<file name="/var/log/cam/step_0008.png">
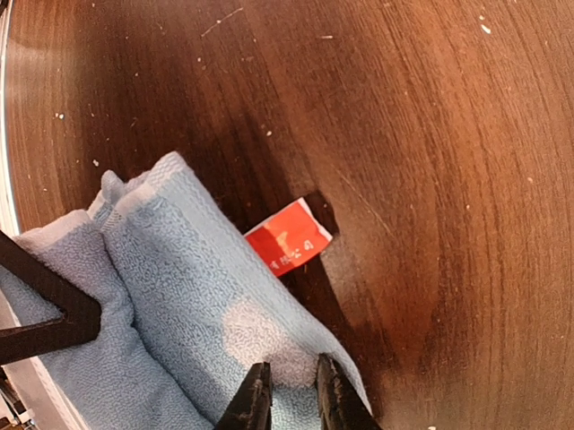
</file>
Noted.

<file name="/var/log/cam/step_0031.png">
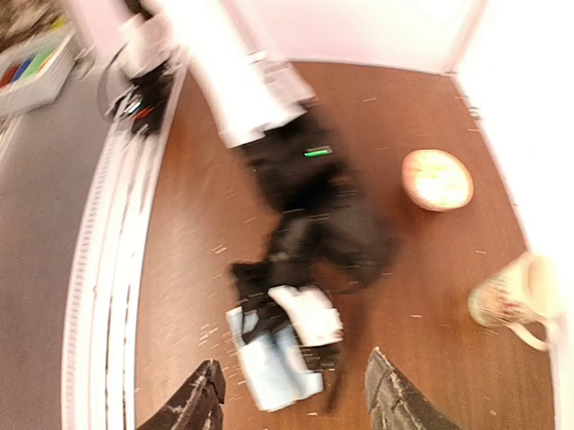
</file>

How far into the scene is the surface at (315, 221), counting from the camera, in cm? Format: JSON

{"answer_cm": 27}

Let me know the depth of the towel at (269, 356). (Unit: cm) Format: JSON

{"answer_cm": 35}

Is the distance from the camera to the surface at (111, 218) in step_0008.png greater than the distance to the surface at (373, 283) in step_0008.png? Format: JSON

{"answer": true}

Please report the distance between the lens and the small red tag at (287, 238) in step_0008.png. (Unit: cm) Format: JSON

{"answer_cm": 9}

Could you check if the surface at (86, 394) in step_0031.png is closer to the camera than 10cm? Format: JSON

{"answer": false}

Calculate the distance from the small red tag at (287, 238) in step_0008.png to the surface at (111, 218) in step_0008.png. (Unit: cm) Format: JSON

{"answer_cm": 7}

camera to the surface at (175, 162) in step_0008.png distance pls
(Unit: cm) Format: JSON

{"answer_cm": 8}

